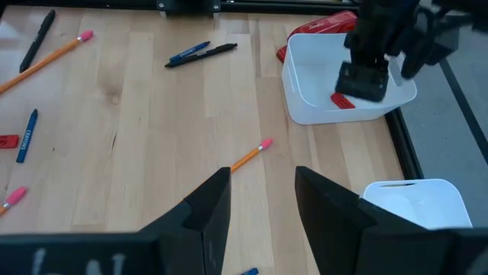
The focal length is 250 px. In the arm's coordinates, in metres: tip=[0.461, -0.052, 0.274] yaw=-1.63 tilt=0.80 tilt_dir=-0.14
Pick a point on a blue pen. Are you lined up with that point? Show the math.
Blue pen: pixel (27, 137)
Spot straight below the gripper: (236, 230)
Error right in the picture ≈ -0.328 m
Error up in the picture ≈ 0.131 m
Picture right, in the arm's axes = (cos(yaw), sin(yaw)) = (cos(-1.63), sin(-1.63)) = (-0.059, -0.998)
Picture up, in the arm's axes = (-sin(yaw), cos(yaw)) = (0.998, -0.059)
Move = error right · picture right + error up · picture up = -0.328 · (-0.059, -0.998) + 0.131 · (0.998, -0.059) = (0.150, 0.320) m
Goal = tip + move = (0.461, -0.052) + (0.150, 0.320) = (0.611, 0.268) m
Distance to move = √(0.150² + 0.320²) = 0.353 m
Lined up (within 0.02 m)? 0.353 ≥ 0.02, so no
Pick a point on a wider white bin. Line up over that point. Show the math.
Wider white bin: pixel (317, 53)
Spot straight below the gripper: (236, 230)
Error right in the picture ≈ 0.143 m
Error up in the picture ≈ 0.306 m
Picture right, in the arm's axes = (cos(yaw), sin(yaw)) = (cos(-1.63), sin(-1.63)) = (-0.059, -0.998)
Picture up, in the arm's axes = (-sin(yaw), cos(yaw)) = (0.998, -0.059)
Move = error right · picture right + error up · picture up = 0.143 · (-0.059, -0.998) + 0.306 · (0.998, -0.059) = (0.297, -0.161) m
Goal = tip + move = (0.461, -0.052) + (0.297, -0.161) = (0.758, -0.213) m
Distance to move = √(0.297² + (-0.161)²) = 0.338 m
Lined up to begin with (within 0.02 m)? 0.338 ≥ 0.02, so no
